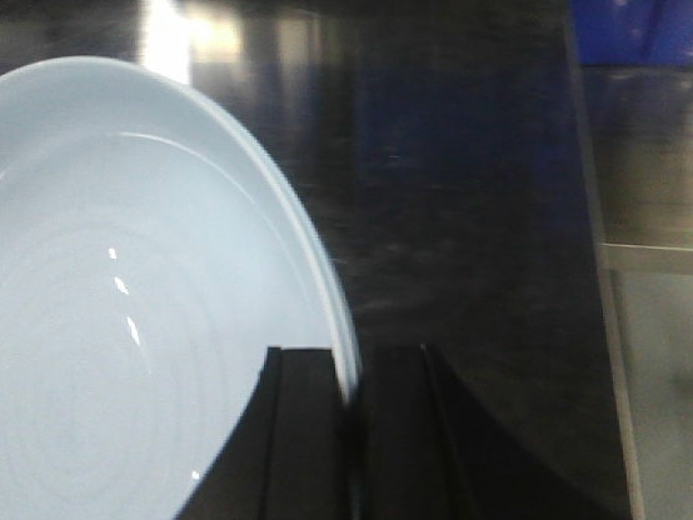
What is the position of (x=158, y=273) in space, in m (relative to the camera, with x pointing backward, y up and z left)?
(-0.160, -0.003, 0.048)

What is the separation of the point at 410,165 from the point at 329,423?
12.63 inches

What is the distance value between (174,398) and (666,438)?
115.5 centimetres

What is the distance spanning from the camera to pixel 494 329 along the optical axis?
317 millimetres

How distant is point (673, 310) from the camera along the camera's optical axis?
1244mm

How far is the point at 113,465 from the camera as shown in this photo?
159 millimetres

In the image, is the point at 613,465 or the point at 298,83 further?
the point at 298,83

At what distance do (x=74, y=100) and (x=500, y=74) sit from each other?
0.35 metres

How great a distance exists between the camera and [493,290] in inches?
13.02

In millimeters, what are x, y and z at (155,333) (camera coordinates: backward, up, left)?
(-160, -19, 49)

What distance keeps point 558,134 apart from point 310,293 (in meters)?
0.32

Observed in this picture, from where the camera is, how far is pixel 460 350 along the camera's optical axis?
311 mm

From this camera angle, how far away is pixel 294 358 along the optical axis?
0.11 m

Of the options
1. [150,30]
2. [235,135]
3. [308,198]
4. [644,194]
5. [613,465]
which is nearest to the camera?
[235,135]

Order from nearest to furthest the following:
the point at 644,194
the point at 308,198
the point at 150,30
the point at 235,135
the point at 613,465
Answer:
the point at 235,135
the point at 613,465
the point at 308,198
the point at 150,30
the point at 644,194

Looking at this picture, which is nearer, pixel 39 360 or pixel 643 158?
pixel 39 360

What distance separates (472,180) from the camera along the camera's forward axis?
1.255 feet

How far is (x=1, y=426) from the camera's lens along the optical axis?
172 mm

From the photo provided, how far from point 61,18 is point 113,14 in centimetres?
4.8

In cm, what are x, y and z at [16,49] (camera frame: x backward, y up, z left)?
(-53.9, 18.6, 29.0)

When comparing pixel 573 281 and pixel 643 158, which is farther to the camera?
pixel 643 158

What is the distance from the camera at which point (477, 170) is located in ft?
1.27

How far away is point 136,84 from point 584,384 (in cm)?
24.0
